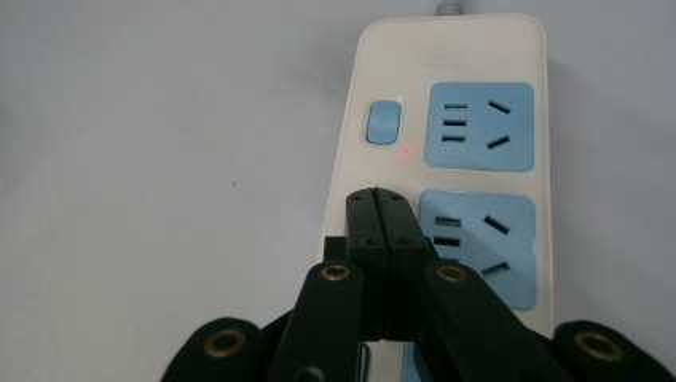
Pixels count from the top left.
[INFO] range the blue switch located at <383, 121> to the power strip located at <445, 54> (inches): 1.4
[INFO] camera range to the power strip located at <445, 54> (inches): 5.1
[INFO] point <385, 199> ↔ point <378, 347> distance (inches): 1.5
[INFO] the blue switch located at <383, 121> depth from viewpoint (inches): 5.0
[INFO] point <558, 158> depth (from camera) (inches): 5.4
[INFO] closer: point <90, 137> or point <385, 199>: point <385, 199>
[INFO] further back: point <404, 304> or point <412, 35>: point <412, 35>
